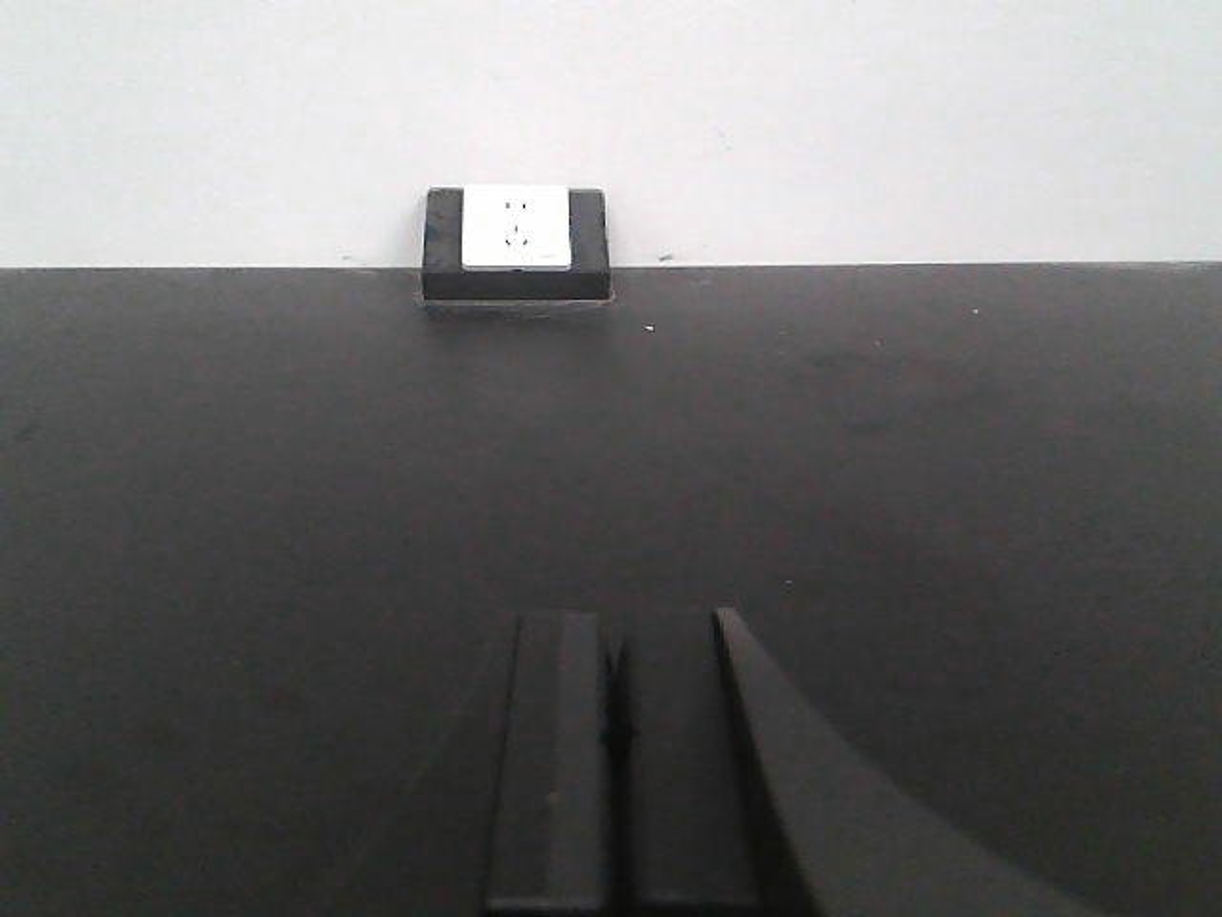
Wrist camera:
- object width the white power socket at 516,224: 8.4 cm.
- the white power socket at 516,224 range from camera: 75.0 cm.
